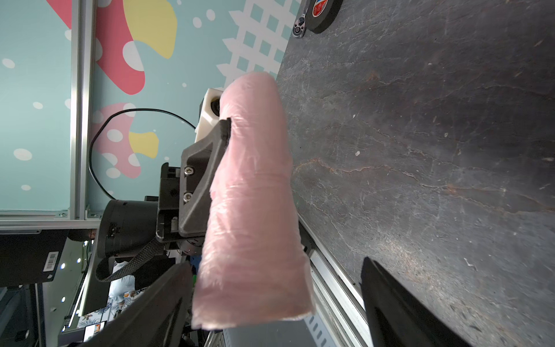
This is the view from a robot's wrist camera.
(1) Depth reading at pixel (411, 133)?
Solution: 9.6 inches
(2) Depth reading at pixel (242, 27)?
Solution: 19.9 inches
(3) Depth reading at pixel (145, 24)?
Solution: 16.6 inches
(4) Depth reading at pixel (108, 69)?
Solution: 16.9 inches
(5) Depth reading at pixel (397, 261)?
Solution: 9.4 inches
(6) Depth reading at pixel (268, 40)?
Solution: 21.5 inches
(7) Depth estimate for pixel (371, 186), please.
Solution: 11.0 inches
